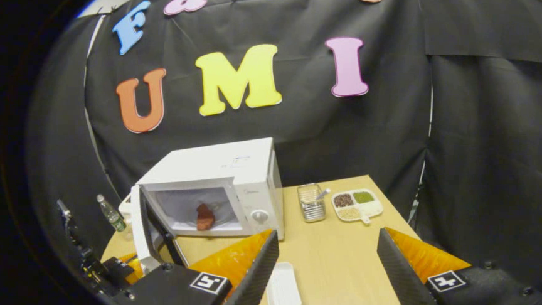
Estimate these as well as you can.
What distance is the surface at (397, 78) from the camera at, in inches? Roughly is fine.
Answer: 28 inches.
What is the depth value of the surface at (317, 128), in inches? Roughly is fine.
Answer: 32 inches.
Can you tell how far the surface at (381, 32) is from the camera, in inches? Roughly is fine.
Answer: 24 inches.
